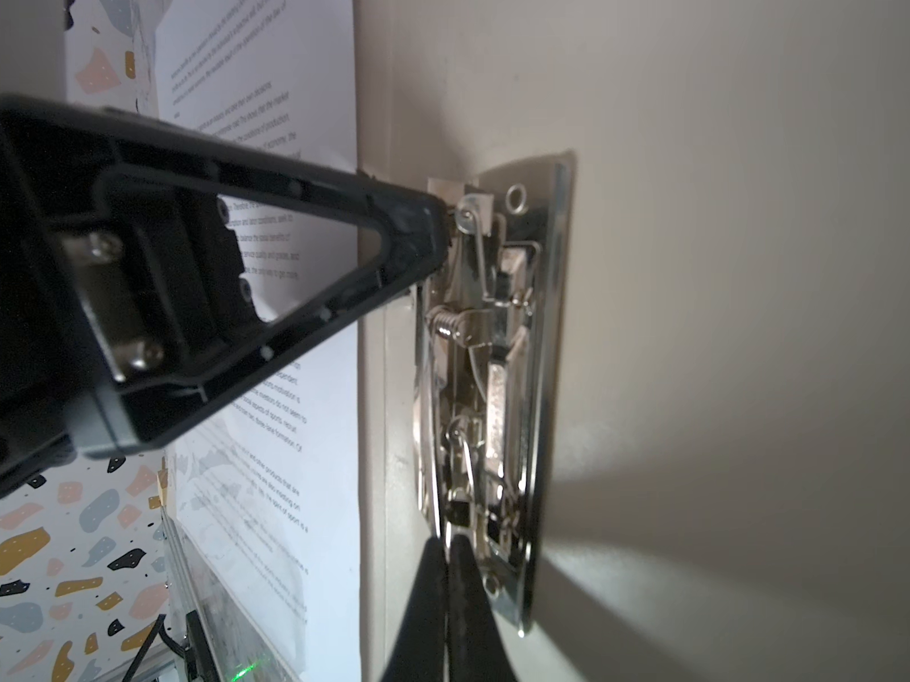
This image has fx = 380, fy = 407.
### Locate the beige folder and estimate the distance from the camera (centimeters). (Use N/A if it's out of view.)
(766, 295), 5.2 centimeters

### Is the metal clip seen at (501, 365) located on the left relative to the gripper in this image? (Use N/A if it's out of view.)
No

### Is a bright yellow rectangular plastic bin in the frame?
No

